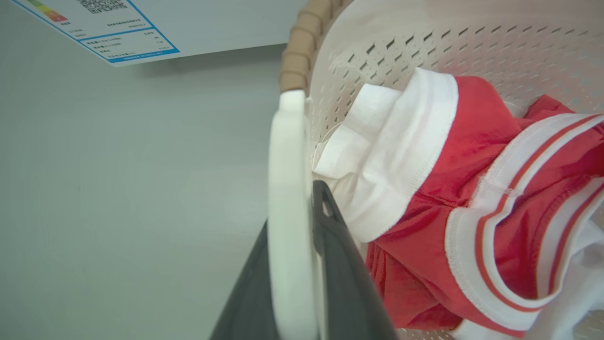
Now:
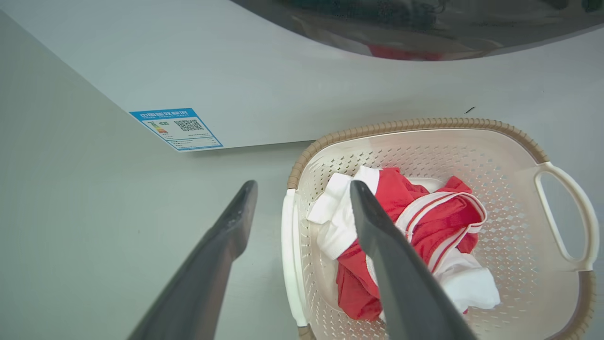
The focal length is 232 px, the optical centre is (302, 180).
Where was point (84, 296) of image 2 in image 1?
[68, 271]
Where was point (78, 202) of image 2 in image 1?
[50, 165]
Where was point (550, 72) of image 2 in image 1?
out of view
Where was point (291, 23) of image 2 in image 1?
out of view
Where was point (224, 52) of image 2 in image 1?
out of view
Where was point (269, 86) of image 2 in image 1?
out of view
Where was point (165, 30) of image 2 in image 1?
out of view
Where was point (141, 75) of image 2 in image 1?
out of view
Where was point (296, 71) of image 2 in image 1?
out of view
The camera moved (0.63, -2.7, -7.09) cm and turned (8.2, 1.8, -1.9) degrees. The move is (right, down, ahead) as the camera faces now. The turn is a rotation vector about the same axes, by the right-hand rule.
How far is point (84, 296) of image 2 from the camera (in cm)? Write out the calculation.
In image 1: (68, 271)
Lens distortion: too large to triangulate
Estimated depth ≈ 32.8 cm
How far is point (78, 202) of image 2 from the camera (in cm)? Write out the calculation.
In image 1: (50, 165)
Lens distortion: too large to triangulate
Estimated depth ≈ 37.1 cm
